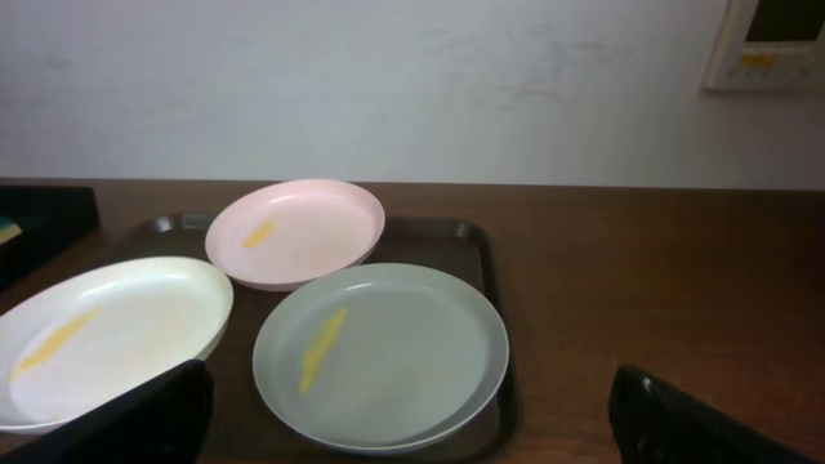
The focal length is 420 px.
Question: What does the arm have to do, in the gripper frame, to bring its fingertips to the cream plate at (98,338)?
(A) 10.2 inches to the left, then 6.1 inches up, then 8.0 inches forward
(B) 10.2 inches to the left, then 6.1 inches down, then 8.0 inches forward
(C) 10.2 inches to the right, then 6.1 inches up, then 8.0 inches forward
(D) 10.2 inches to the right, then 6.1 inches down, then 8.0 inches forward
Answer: (B)

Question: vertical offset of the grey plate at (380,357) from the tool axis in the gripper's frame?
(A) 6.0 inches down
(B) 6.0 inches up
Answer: (A)

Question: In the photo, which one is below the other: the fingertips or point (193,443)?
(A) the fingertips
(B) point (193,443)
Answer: (B)

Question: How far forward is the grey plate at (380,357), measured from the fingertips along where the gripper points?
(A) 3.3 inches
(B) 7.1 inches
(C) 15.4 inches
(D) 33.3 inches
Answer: (B)

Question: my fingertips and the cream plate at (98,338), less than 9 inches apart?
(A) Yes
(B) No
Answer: (B)

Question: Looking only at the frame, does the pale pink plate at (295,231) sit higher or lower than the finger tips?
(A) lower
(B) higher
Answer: (B)

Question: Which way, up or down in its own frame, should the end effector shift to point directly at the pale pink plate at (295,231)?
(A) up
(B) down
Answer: (B)

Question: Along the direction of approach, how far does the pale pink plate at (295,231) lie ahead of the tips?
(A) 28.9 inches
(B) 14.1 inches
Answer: (B)

